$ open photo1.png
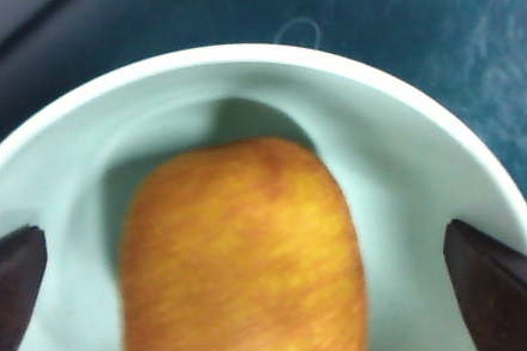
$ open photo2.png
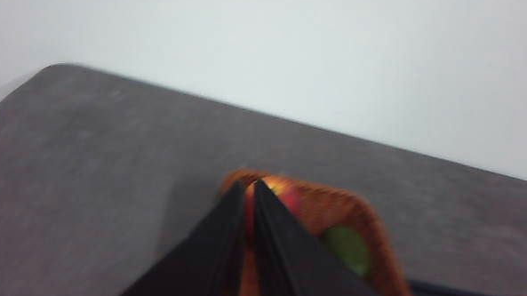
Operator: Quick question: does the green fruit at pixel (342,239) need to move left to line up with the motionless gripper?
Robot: yes
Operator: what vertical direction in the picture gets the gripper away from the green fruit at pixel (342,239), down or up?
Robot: up
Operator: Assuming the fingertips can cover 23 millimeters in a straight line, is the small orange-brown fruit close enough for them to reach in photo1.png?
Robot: yes
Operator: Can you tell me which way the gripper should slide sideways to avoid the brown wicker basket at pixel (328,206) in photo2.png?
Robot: left
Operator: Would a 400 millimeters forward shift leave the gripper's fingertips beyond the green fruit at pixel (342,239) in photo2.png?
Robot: yes
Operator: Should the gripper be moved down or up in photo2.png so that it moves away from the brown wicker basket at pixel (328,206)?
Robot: up
